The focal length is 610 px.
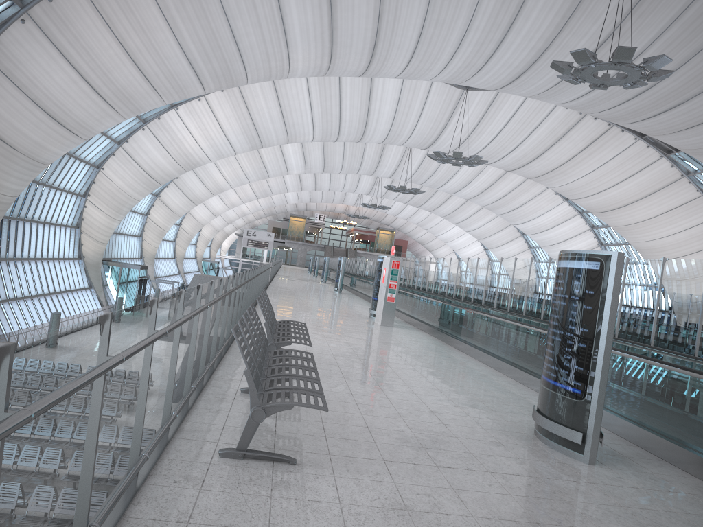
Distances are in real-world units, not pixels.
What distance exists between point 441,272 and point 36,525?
19.8m

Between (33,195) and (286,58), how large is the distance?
1712 cm

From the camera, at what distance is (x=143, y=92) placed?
27421mm

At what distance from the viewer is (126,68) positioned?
25.4 m

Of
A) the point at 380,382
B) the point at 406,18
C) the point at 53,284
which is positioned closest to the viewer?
the point at 380,382

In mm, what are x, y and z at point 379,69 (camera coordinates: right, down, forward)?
(1398, -9751, 30610)

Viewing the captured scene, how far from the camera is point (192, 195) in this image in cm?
6247

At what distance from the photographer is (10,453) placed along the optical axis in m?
1.88

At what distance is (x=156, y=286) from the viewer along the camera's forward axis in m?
52.1

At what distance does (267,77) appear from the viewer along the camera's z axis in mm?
30424

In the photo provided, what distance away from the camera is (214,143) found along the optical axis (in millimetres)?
44254

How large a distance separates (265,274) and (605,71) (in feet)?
60.2

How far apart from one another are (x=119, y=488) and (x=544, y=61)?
29.0m

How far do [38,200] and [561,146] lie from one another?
35.0 metres

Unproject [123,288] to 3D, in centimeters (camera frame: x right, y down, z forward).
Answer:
(-1853, 203, 4941)

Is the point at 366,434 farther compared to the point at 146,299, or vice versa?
the point at 146,299

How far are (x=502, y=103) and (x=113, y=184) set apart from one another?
90.9 feet

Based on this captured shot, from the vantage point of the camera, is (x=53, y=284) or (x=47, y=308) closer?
(x=47, y=308)

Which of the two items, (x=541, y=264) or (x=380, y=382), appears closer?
(x=380, y=382)

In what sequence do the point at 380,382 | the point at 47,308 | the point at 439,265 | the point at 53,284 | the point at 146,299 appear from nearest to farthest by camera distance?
the point at 380,382 → the point at 439,265 → the point at 47,308 → the point at 53,284 → the point at 146,299

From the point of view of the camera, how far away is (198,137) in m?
43.0

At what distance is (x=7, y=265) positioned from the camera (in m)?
32.4

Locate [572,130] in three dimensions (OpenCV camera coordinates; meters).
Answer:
(15.50, -9.38, 42.76)
